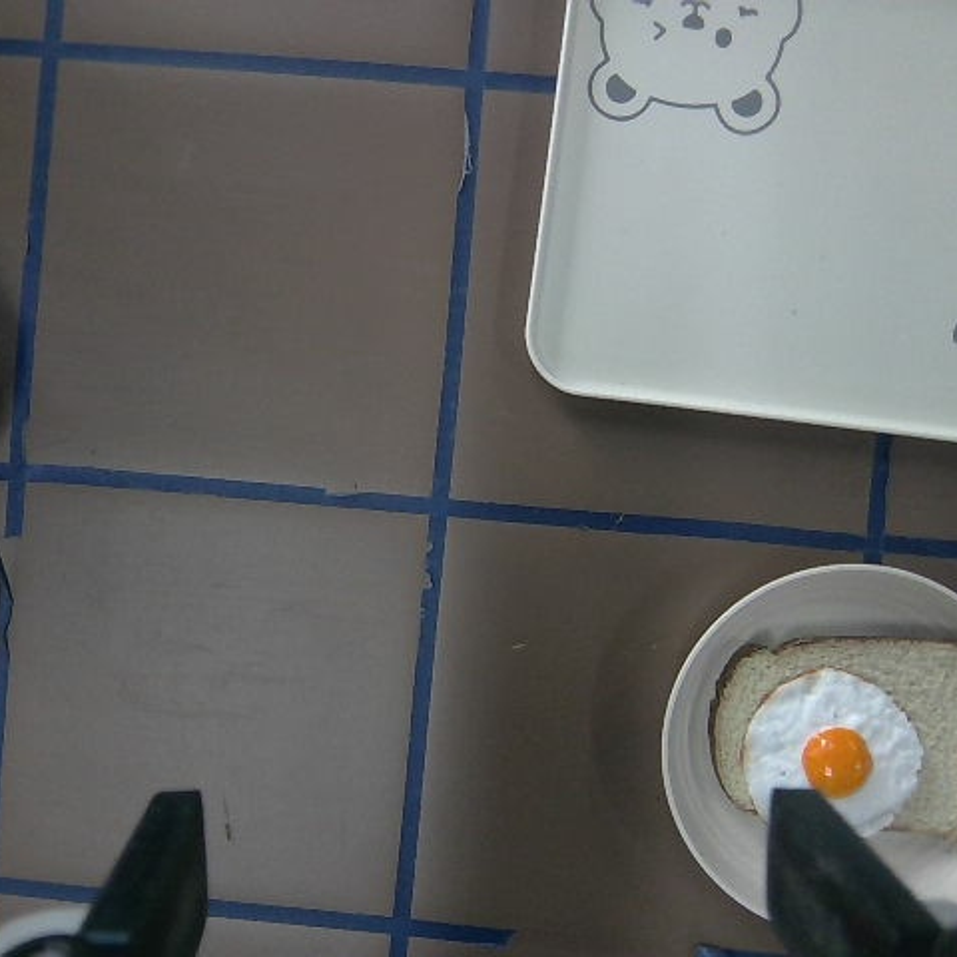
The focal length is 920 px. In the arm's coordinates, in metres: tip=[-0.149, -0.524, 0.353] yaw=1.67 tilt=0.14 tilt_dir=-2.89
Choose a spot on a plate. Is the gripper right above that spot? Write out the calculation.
Plate: pixel (836, 599)
Spot straight below the gripper: (449, 603)
Error right in the image: about 0.208 m
Error up in the image: about -0.002 m
Image right, in the arm's axes = (cos(yaw), sin(yaw)) = (cos(1.67), sin(1.67)) = (-0.099, 0.995)
Image up, in the arm's axes = (-sin(yaw), cos(yaw)) = (-0.995, -0.099)
Move = error right * image right + error up * image up = 0.208 * (-0.099, 0.995) + (-0.002) * (-0.995, -0.099) = (-0.019, 0.207) m
Goal = tip + move = (-0.149, -0.524) + (-0.019, 0.207) = (-0.168, -0.317) m
Distance to move = sqrt((-0.019)^2 + 0.207^2) = 0.208 m
Lined up (within 0.02 m)? 0.208 >= 0.02, so no
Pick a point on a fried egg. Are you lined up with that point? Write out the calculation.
Fried egg: pixel (828, 732)
Spot straight below the gripper: (449, 603)
Error right in the image: about 0.195 m
Error up in the image: about -0.069 m
Image right, in the arm's axes = (cos(yaw), sin(yaw)) = (cos(1.67), sin(1.67)) = (-0.099, 0.995)
Image up, in the arm's axes = (-sin(yaw), cos(yaw)) = (-0.995, -0.099)
Move = error right * image right + error up * image up = 0.195 * (-0.099, 0.995) + (-0.069) * (-0.995, -0.099) = (0.049, 0.201) m
Goal = tip + move = (-0.149, -0.524) + (0.049, 0.201) = (-0.100, -0.323) m
Distance to move = sqrt(0.049^2 + 0.201^2) = 0.207 m
Lined up (within 0.02 m)? 0.207 >= 0.02, so no
